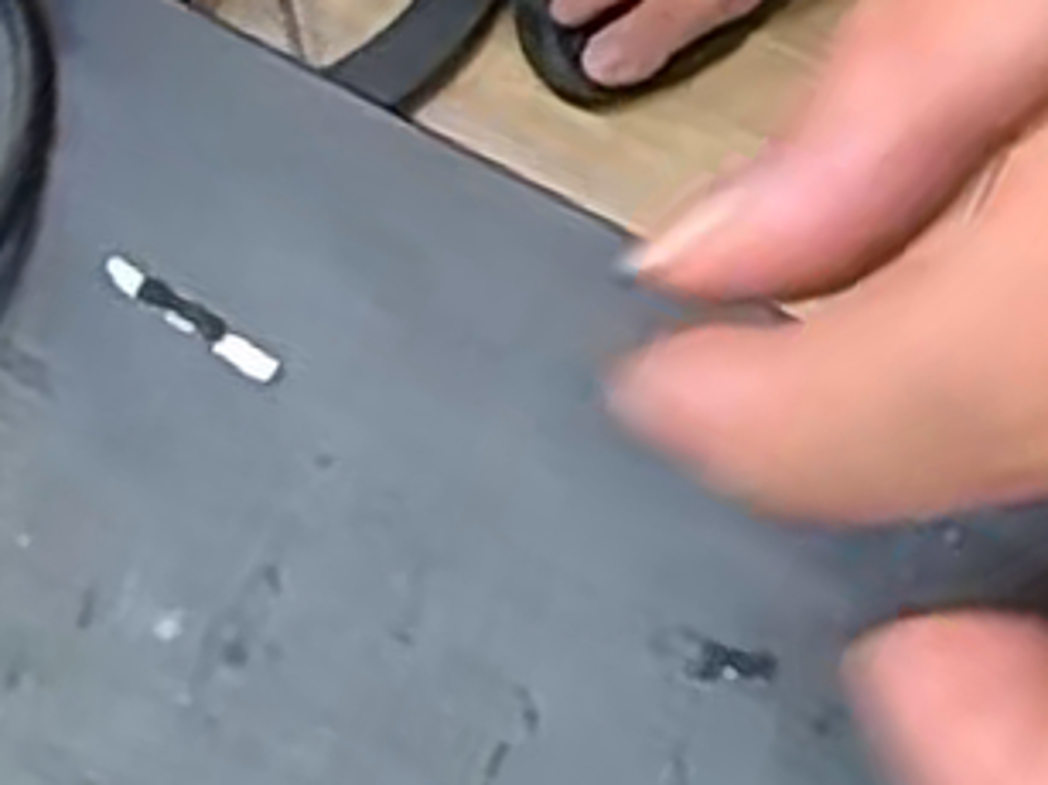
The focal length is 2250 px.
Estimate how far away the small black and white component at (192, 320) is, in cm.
25.7
